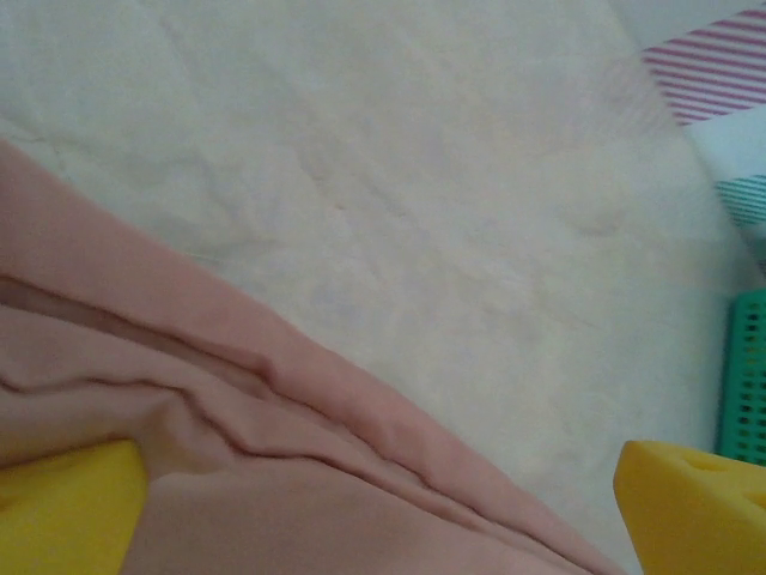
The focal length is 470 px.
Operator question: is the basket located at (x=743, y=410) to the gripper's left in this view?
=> Nope.
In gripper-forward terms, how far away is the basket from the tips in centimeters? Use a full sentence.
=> Projected onto the approach axis, the distance from the fingertips to the basket comes to 25 cm.
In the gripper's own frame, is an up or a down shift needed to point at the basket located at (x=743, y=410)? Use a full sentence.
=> In gripper coordinates, pointing straight at the basket located at (x=743, y=410) requires the gripper to move down.
